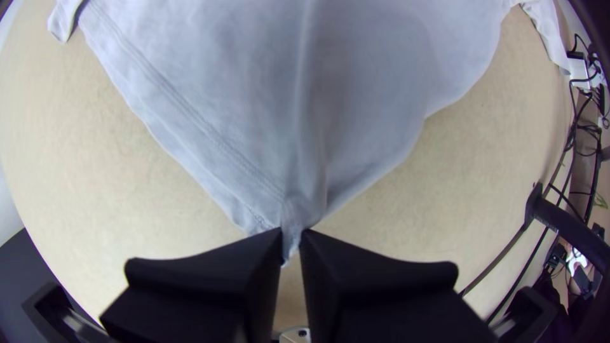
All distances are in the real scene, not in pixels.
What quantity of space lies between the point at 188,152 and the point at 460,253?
9.02 inches

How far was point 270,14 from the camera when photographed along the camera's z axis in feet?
0.30

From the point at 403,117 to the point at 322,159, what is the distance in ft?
0.18

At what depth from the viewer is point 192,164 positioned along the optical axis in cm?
11.5

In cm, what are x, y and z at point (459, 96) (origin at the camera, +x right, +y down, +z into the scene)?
(11.0, -5.1, 10.5)

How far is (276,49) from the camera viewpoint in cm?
10.0

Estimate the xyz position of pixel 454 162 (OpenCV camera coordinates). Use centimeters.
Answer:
(11.1, -0.8, 12.0)

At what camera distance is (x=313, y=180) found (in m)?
0.12

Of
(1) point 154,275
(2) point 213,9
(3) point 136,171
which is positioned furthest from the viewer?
(3) point 136,171

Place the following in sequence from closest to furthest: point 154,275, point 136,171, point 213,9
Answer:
1. point 154,275
2. point 213,9
3. point 136,171

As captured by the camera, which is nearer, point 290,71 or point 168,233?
point 290,71

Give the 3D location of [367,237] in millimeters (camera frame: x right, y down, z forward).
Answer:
(49, 41, 132)

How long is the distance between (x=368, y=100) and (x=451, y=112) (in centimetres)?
6.1

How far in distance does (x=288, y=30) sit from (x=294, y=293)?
17.0 cm

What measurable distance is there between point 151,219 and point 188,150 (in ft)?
0.19

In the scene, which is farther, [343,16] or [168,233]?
[168,233]

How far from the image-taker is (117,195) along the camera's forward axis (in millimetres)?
118

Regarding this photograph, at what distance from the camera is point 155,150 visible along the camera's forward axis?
0.364 ft

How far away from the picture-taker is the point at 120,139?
107mm

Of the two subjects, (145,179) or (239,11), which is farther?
(145,179)

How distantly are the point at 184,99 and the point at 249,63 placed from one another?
40mm

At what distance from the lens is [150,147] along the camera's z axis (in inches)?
4.34

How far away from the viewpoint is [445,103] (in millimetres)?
107
